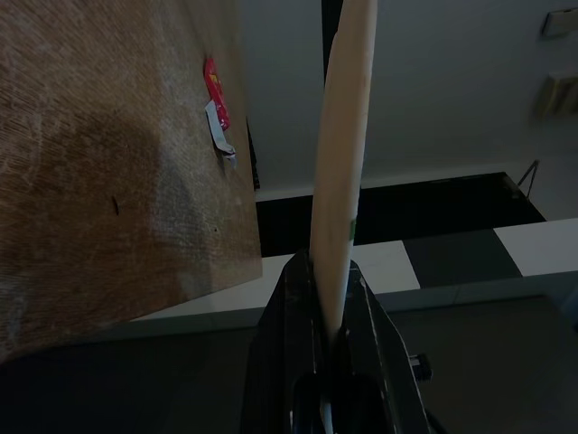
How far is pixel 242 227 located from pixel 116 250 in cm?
28.4

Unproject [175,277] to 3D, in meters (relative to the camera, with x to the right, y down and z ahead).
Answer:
(-0.058, 0.030, 0.187)

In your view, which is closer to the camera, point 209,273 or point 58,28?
point 58,28

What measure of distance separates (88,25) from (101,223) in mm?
73

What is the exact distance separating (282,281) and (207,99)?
0.28m

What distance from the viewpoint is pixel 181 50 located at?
0.26m

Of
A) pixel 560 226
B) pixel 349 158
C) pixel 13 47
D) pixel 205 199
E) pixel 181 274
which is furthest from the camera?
pixel 560 226

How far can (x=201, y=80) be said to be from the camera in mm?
311

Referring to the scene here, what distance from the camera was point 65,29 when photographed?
0.12 meters

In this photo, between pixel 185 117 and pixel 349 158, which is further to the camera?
pixel 185 117

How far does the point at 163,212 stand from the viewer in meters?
0.18

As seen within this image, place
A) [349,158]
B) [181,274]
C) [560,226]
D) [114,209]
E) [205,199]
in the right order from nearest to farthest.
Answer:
[349,158], [114,209], [181,274], [205,199], [560,226]

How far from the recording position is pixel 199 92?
0.30m

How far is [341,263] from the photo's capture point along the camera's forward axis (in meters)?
0.07

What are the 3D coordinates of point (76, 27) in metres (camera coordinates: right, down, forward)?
(-0.073, -0.066, 0.124)

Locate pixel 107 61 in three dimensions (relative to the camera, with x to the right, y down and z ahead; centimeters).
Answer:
(-7.3, -6.2, 14.3)

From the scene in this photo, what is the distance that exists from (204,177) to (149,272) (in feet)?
0.41

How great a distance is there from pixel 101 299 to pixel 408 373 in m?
0.10

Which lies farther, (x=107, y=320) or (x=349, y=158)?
(x=107, y=320)

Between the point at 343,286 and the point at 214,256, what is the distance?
0.689ft

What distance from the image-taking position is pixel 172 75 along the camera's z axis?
0.23 m

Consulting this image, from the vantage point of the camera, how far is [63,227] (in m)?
0.11

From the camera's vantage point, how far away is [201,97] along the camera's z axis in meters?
0.30
